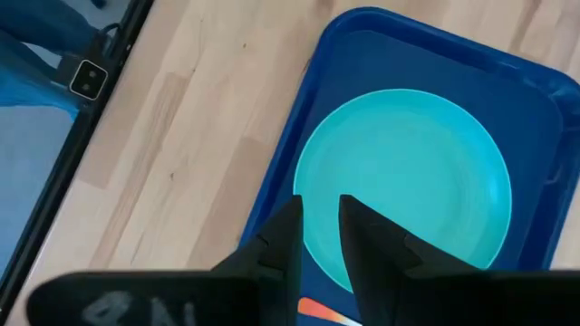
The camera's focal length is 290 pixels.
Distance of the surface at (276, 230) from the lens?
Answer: about 0.077 m
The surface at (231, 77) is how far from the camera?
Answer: about 0.398 m
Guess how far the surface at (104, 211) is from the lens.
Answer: about 0.381 m
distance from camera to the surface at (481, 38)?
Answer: about 0.397 m
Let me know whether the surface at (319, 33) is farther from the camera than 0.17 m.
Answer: yes
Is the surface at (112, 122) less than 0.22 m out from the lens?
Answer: no
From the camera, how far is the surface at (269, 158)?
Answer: about 0.387 m
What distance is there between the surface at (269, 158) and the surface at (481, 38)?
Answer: about 0.333 m
